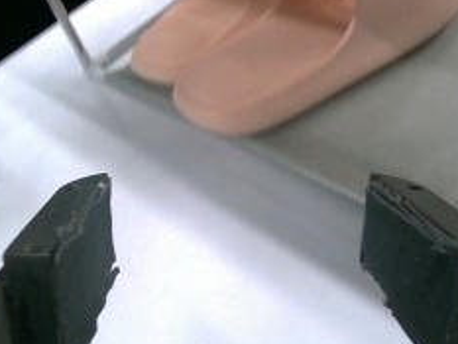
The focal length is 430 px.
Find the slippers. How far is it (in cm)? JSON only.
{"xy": [295, 26], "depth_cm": 32.2}
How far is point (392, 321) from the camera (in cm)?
20.2
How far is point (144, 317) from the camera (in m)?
0.241
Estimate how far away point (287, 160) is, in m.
0.274
